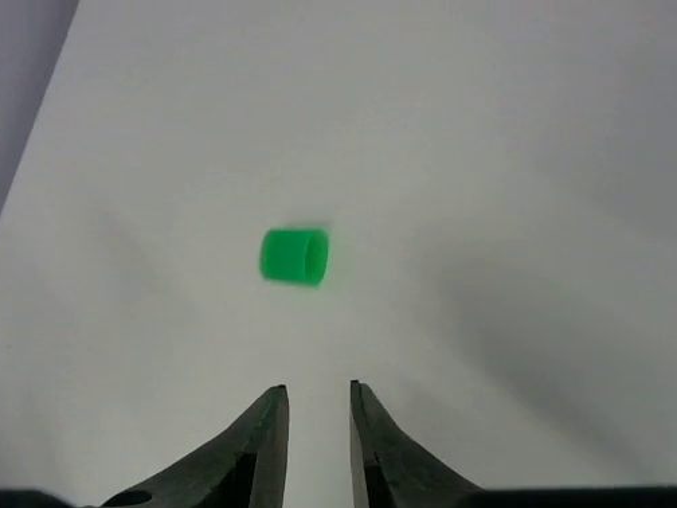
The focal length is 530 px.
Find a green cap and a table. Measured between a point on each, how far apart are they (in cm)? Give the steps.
Green cap: pixel (294, 256), depth ≈ 24.7 cm
Table: pixel (536, 161), depth ≈ 19.5 cm
Gap in the image plane ≈ 9.7 cm
Depth gap = 24.7 - 19.5 = 5.2 cm
Total distance = √(gap in the image plane² + depth gap²) = √(9.7² + 5.2²) = 11.0 cm
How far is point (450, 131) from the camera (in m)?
0.217
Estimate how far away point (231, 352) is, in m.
0.288
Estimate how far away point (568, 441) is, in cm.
18.1
